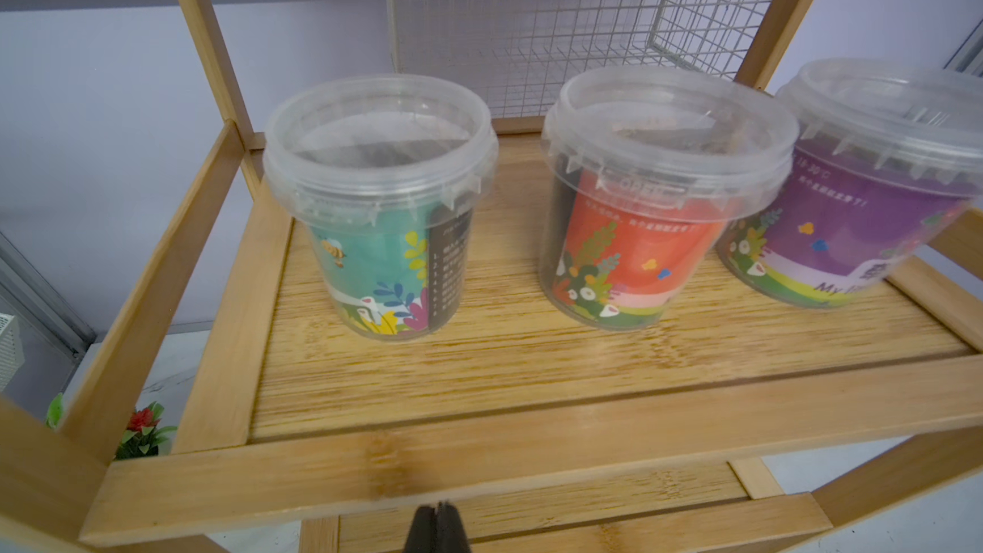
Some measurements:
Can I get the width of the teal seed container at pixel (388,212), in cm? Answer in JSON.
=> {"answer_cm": 6.0}
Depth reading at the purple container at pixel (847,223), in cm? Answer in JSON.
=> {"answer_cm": 12.5}
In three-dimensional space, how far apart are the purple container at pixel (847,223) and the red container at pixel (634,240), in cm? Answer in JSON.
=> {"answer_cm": 7.6}
